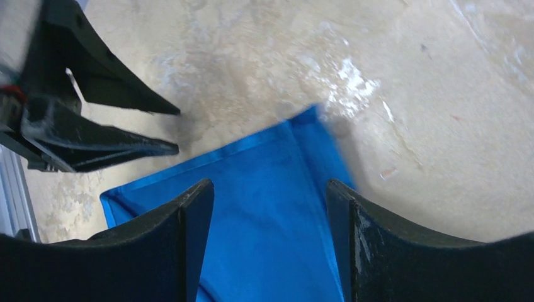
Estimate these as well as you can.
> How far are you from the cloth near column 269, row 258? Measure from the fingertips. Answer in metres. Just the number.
0.074
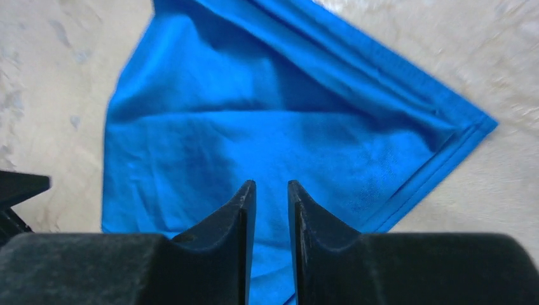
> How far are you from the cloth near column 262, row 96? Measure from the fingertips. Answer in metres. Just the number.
0.084
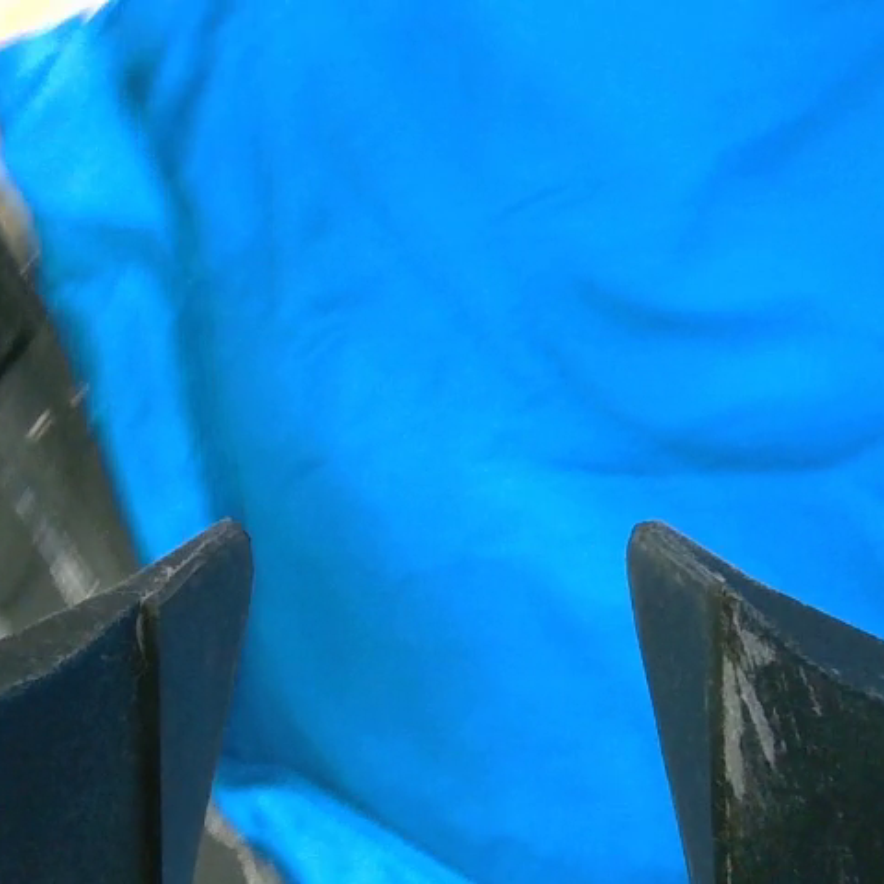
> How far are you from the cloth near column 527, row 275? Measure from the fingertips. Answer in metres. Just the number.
0.156
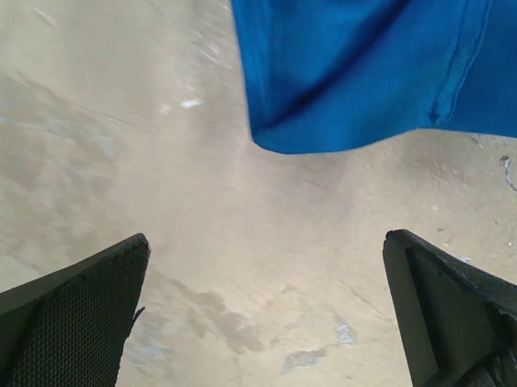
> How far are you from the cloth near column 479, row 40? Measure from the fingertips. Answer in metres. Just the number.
0.104
